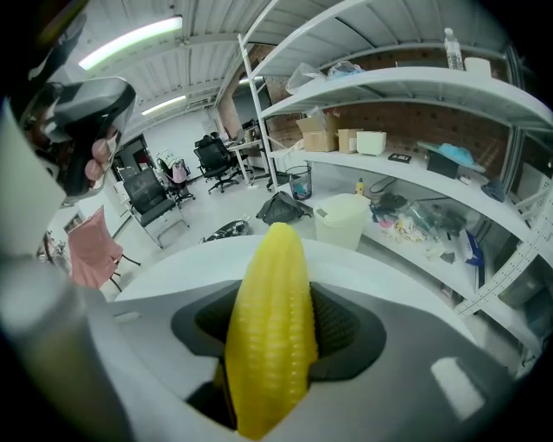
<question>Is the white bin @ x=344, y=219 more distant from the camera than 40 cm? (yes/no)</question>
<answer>yes</answer>
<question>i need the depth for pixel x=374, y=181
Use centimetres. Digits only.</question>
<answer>101.4</answer>
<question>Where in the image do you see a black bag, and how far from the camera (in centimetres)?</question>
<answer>x=282, y=206, 127.9 cm</answer>
